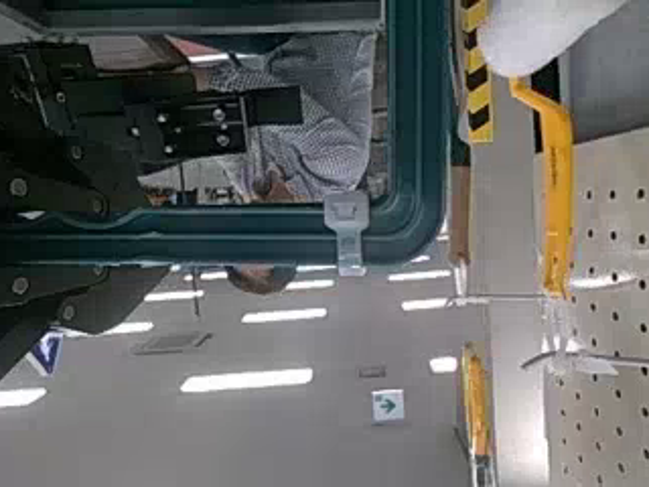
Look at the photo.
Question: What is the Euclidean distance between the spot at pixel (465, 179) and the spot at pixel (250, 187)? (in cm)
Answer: 91

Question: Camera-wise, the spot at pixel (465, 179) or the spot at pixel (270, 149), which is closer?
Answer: spot at pixel (465, 179)

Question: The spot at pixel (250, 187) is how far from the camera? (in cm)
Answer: 122

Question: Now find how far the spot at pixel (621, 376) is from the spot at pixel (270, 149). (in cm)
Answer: 98

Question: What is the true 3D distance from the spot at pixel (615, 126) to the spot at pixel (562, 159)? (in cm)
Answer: 18

